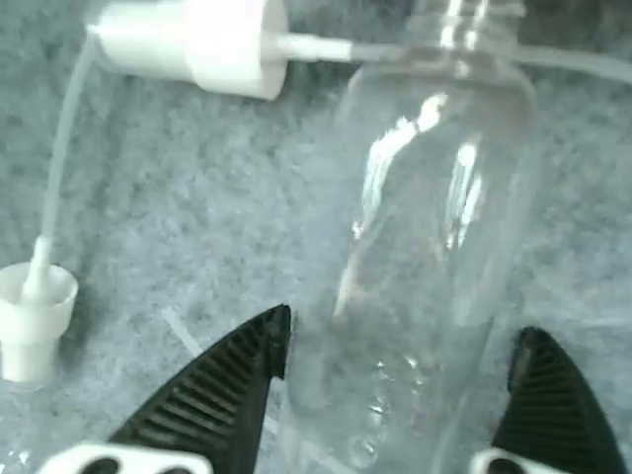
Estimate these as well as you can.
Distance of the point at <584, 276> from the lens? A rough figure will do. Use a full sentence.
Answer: The scene depth at the point at <584, 276> is 4 in.
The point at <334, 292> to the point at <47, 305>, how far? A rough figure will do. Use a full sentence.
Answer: The real-world distance between the point at <334, 292> and the point at <47, 305> is approximately 4 in.
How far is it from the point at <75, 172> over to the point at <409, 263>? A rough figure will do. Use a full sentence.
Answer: The direct distance between the point at <75, 172> and the point at <409, 263> works out to 4 in.
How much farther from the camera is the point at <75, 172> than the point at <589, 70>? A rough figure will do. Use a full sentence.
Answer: Relative to the camera, the point at <75, 172> is deeper than the point at <589, 70> by 2 in.
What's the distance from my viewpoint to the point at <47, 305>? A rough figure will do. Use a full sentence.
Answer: The z-distance from the camera to the point at <47, 305> is 5 in.
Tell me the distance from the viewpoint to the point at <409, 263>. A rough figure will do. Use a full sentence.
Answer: In this image, the depth of the point at <409, 263> is roughly 4 in.
